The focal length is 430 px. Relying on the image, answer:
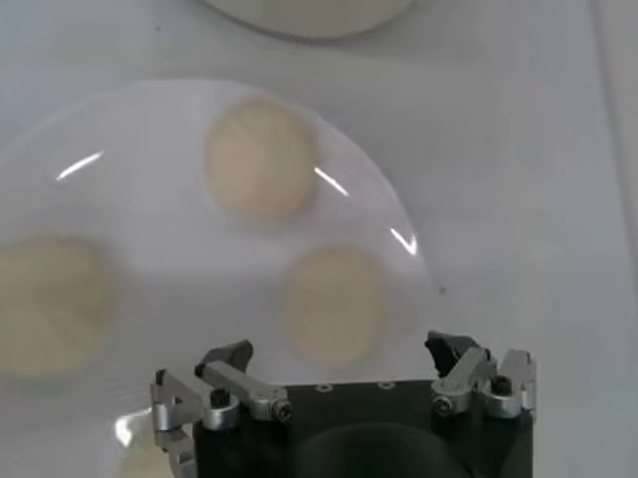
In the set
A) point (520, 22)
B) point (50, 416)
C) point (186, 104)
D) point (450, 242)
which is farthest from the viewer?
point (520, 22)

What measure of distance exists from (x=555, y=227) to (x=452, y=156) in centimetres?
11.3

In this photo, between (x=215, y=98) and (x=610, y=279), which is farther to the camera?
(x=610, y=279)

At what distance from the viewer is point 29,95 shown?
0.285 metres

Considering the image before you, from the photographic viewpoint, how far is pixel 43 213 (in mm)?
265

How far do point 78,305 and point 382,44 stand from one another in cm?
30.5

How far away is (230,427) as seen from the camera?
141 millimetres

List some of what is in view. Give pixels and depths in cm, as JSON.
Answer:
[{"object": "plate", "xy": [178, 281], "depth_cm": 28.5}]

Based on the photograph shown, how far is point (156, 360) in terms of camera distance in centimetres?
27.3

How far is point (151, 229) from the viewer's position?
0.285 meters

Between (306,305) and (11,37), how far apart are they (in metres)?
0.270

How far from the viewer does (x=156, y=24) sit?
31.6 cm

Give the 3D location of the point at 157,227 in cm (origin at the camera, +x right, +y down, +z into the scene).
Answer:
(-10.7, -0.7, 28.7)

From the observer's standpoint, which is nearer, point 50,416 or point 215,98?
point 50,416

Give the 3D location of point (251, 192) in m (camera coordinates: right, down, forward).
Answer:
(-0.048, -0.033, 0.307)

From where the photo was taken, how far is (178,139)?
29.4cm

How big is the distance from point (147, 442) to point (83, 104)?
0.711 feet

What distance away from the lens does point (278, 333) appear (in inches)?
11.65
